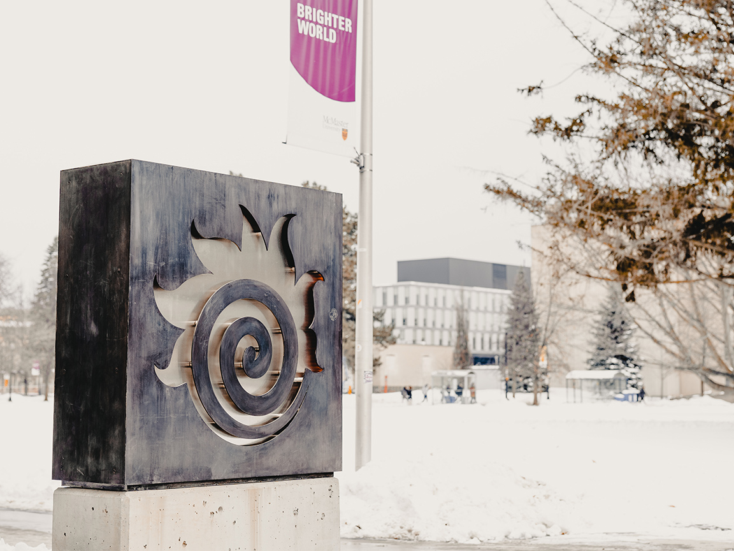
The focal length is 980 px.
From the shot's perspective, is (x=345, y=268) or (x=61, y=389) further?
(x=345, y=268)

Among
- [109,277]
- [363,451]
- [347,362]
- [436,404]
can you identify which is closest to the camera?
[109,277]

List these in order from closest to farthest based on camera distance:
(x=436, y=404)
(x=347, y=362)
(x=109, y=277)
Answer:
(x=109, y=277) < (x=436, y=404) < (x=347, y=362)

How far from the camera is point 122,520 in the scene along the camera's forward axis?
5.67 m

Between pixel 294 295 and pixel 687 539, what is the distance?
5430 millimetres

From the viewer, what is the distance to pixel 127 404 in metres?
5.74

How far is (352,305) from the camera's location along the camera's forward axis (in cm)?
5344

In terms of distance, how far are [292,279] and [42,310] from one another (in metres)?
73.7

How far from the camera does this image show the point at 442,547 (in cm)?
969

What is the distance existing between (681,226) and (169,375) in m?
22.2

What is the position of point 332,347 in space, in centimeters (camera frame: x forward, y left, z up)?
(709, 25, -52)

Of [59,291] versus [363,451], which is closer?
[59,291]

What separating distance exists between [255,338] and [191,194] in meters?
1.08

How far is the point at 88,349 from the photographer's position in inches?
235

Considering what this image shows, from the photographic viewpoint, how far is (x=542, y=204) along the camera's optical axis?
2340 cm

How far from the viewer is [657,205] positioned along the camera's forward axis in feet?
71.9

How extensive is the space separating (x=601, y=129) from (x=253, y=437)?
17945 mm

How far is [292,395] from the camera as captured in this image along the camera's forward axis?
687cm

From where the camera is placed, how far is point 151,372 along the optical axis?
5.90 m

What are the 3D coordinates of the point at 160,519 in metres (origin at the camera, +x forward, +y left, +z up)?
(5.84, 1.24, -1.46)

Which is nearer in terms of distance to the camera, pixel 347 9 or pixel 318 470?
pixel 318 470

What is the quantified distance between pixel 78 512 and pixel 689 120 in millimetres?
18303

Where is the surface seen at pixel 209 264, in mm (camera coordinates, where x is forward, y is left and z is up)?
(6361, 1030, 73)
